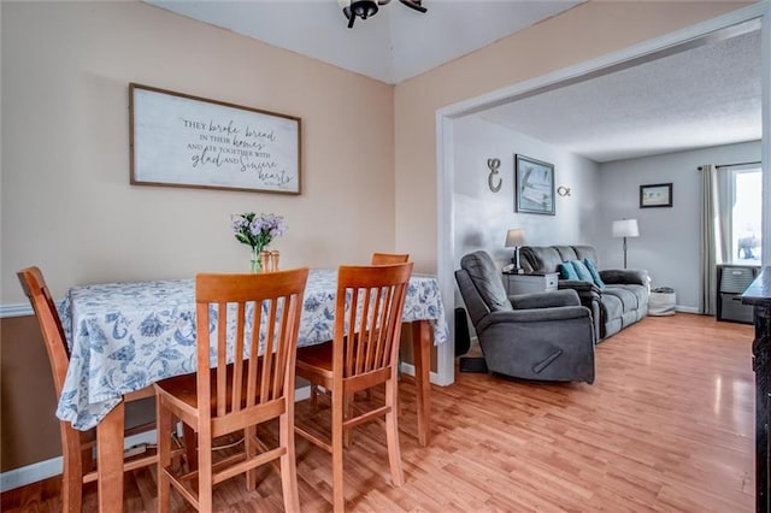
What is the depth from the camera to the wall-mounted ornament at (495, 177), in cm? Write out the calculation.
Edge pixels: (493, 158), (496, 193)
Physical size across the view ≈ 39.1 cm
Apparent size = √((496 − 493)² + (193 − 158)²) = 35 px
Focal length ≈ 390 px
Distance from the camera = focal length × physical size ÷ apparent size = 390 × 39.1 ÷ 35 = 435.7 cm
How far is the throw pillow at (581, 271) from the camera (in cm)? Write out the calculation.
Edge pixels: (569, 261), (594, 283)
Physical size across the view ≈ 40.3 cm
Apparent size = √((594 − 569)² + (283 − 261)²) = 33 px
Distance from the camera = focal length × physical size ÷ apparent size = 390 × 40.3 ÷ 33 = 476.3 cm
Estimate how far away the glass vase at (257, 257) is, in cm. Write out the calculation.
Edge pixels: (256, 246), (256, 272)
Physical size across the view ≈ 13.1 cm
Apparent size = 272 − 246 = 26 px
Distance from the camera = focal length × physical size ÷ apparent size = 390 × 13.1 ÷ 26 = 196.5 cm
